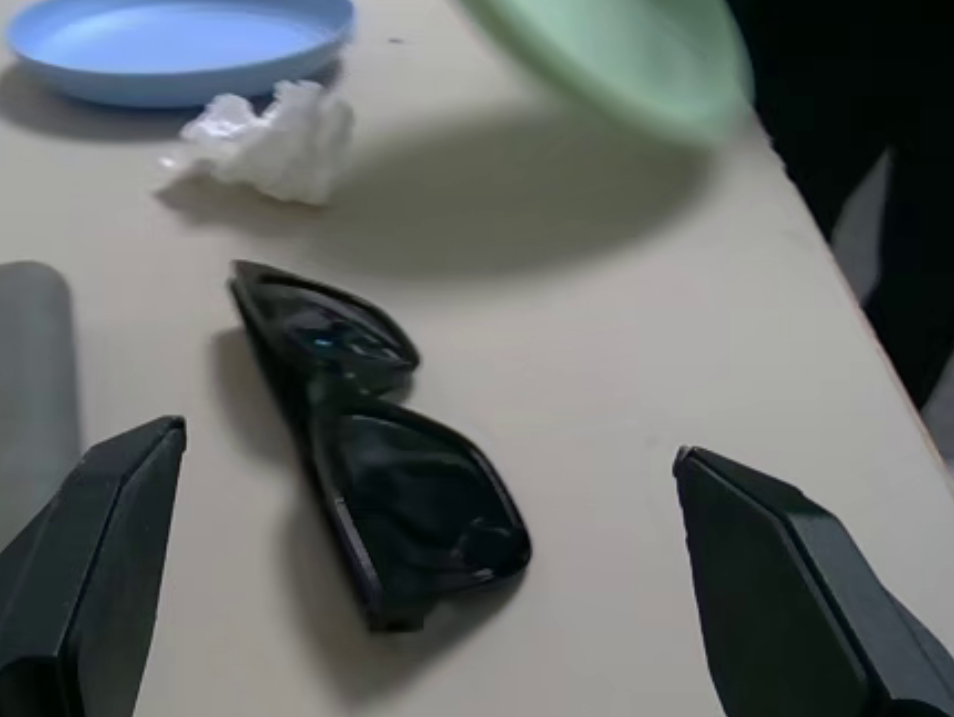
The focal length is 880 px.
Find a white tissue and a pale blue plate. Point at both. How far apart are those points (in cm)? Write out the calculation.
White tissue: at (287, 149), depth ≈ 34.5 cm
Pale blue plate: at (183, 38), depth ≈ 51.9 cm
Offset across the image ≈ 14.2 cm
Depth offset = 51.9 - 34.5 = 17.4 cm
Total distance = √(offset across the image² + depth offset²) = √(14.2² + 17.4²) = 22.5 cm
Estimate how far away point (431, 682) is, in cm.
19.8
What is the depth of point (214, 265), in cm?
33.3
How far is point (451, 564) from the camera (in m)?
0.203
